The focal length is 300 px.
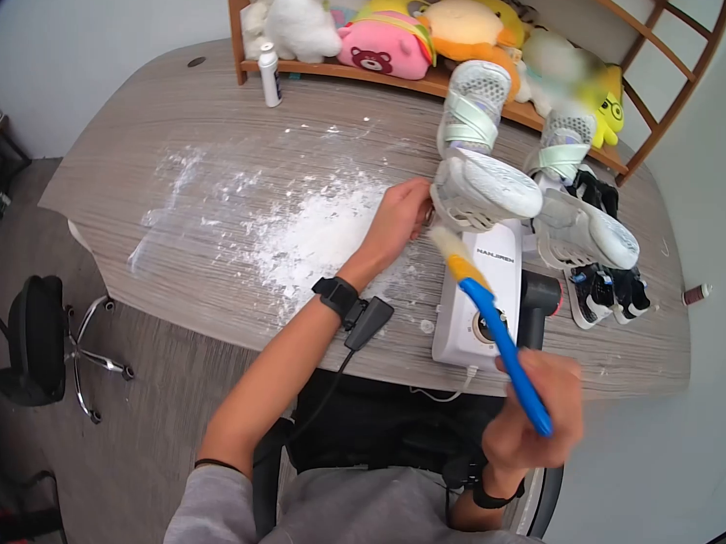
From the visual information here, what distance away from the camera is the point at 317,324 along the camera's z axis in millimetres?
329

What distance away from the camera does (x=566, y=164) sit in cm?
31.3

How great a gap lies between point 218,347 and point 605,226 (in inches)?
48.61

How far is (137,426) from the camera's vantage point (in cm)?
89.3

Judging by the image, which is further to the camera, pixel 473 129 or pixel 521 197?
pixel 473 129

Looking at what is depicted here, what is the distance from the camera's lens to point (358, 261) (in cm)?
35.2

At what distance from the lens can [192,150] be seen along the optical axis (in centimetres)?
47.7

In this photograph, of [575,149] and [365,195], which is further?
[365,195]

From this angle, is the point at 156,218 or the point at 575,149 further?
the point at 156,218

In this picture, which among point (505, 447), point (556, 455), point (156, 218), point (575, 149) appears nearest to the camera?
point (556, 455)

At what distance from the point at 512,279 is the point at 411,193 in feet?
0.550

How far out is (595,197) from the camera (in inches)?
17.62

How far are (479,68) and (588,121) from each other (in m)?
0.159

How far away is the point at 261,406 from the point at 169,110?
69.8 centimetres

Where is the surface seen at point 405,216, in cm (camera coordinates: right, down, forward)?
(4.9, -6.5, 34.0)

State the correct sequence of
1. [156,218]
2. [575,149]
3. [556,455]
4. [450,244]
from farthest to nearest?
[156,218], [575,149], [450,244], [556,455]

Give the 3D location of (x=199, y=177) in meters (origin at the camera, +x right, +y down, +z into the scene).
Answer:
(-0.291, -0.168, 0.455)

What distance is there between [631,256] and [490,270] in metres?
0.184

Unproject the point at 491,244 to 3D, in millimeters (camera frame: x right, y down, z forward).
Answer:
(164, -35, 358)

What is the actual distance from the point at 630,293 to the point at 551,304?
0.212 metres

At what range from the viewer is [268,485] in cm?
37.7

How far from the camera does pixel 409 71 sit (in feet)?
1.538

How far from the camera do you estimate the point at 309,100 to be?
1.774 feet
